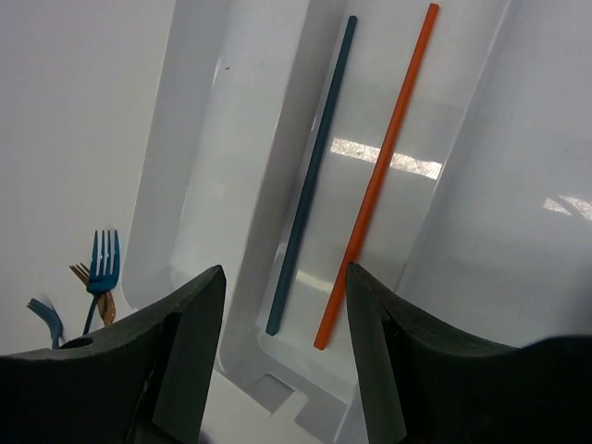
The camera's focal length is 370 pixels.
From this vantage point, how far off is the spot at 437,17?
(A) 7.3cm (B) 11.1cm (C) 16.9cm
(C) 16.9cm

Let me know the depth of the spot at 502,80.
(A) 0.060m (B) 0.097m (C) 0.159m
(C) 0.159m

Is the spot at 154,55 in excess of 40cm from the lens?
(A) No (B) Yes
(A) No

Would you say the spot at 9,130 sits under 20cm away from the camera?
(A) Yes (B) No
(B) No

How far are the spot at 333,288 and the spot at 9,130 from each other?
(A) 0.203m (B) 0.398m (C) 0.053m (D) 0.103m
(B) 0.398m

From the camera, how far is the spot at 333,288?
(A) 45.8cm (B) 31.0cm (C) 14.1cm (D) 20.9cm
(D) 20.9cm

